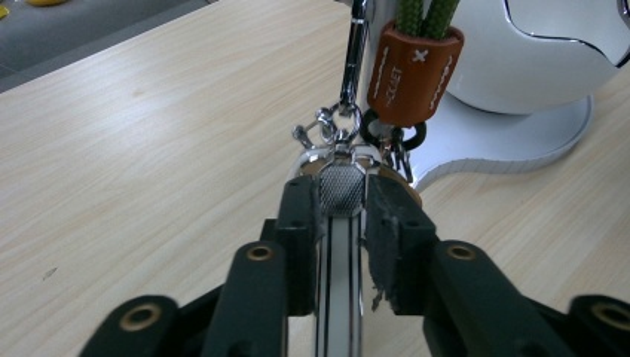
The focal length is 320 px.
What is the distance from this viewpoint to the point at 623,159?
23.4 centimetres

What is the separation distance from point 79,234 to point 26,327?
0.187 feet

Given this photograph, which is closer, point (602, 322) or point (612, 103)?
point (602, 322)

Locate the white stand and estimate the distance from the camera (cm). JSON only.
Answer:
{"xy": [513, 140], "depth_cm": 22.8}

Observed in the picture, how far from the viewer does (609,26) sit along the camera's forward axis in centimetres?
21.6

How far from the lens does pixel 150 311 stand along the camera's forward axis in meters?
0.06

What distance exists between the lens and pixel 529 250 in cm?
19.9

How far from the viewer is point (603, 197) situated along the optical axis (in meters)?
0.22

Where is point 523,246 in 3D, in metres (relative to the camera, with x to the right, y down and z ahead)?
(0.131, 0.042, 0.201)

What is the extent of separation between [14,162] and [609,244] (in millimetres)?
422

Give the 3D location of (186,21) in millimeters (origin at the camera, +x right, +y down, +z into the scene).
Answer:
(-138, -169, 344)

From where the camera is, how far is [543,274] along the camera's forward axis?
19.1 cm

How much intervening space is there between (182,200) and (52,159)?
116mm

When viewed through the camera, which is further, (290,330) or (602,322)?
(290,330)

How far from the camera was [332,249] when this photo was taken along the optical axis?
3.67 inches

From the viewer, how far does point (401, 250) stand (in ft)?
0.24

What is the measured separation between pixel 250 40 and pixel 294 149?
0.15 m

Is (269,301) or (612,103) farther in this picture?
(612,103)
